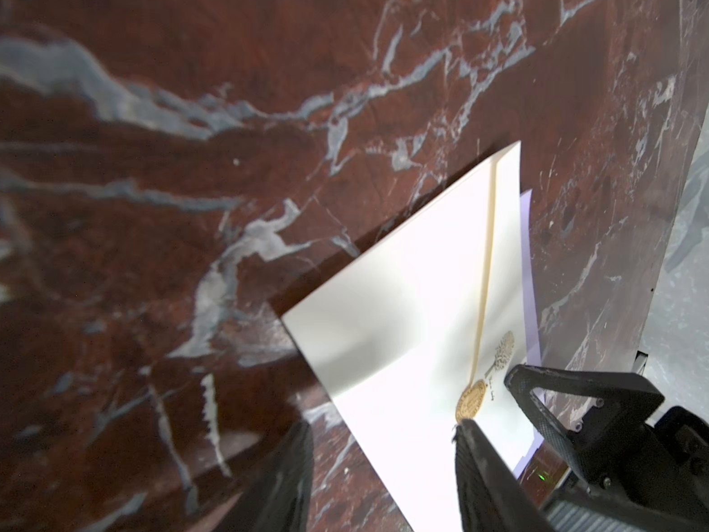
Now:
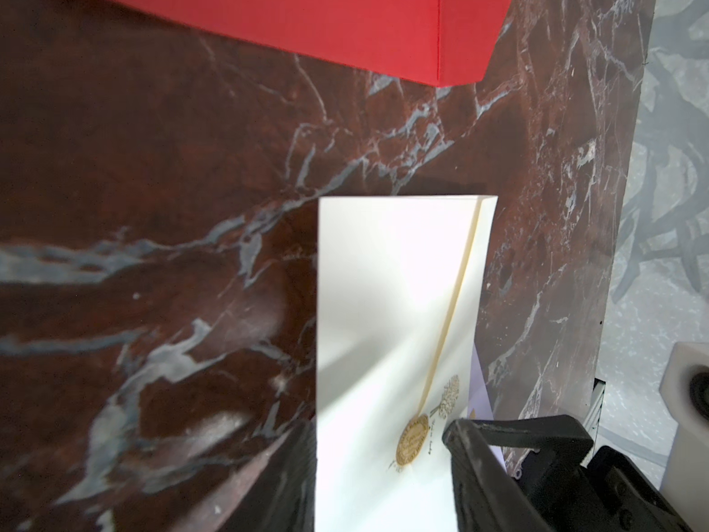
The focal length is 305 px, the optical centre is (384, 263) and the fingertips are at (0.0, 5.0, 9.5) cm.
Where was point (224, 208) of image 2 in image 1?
[316, 81]
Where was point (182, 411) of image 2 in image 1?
[272, 292]
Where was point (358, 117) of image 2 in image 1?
[445, 0]
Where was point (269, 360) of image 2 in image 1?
[348, 257]
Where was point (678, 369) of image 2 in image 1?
out of view
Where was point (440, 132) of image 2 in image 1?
[523, 35]
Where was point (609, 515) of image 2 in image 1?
[678, 464]
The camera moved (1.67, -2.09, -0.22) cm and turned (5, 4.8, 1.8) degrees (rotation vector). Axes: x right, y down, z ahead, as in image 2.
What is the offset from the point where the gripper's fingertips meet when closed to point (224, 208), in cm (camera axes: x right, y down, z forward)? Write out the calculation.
Match in image 1: (316, 81)
Lens distortion: small
Without the rotation = (316, 81) rotated by (-5, -4.8, -1.8) degrees = (287, 114)
Shift in y = 114 - 208 = -94 px
Pixels from centre = 114 - 263 = -149 px
Depth = (focal length · move down - pixels from centre · move ahead) / shift = (305 · (-2.09) - (-149) · (-0.22)) / (-94) = (-637.45 - 32.78) / (-94) = -670.23 / (-94) = 7.1 cm
Right of the camera = (x - centre x) · depth / focal length = (224 - 384) · 7.1 / 305 = -3.7 cm
Down from the camera = (y - centre y) · depth / focal length = (208 - 263) · 7.1 / 305 = -1.3 cm
From the fingertips = (right, down, depth) - fingertips = (-3.7, -1.3, 7.1) - (0.0, 5.0, 9.5) = (-3.7, -6.3, -2.4) cm
Is that point where the fingertips would close? no
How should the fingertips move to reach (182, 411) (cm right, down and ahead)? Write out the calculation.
Match in image 1: (272, 292)
Lens distortion: small
Without the rotation = (272, 292) rotated by (-5, -4.8, -1.8) degrees = (242, 325)
Shift in y = 325 - 411 = -86 px
Pixels from centre = 325 - 263 = 62 px
Depth = (focal length · move down - pixels from centre · move ahead) / shift = (305 · (-2.09) - 62 · (-0.22)) / (-86) = (-637.45 - (-13.64)) / (-86) = -623.81 / (-86) = 7.3 cm
Right of the camera ≈ -4.8 cm
Down from the camera ≈ 3.3 cm
From the fingertips = (right, down, depth) - fingertips = (-4.8, 3.3, 7.3) - (0.0, 5.0, 9.5) = (-4.8, -1.7, -2.2) cm
Is that point where the fingertips would close? no
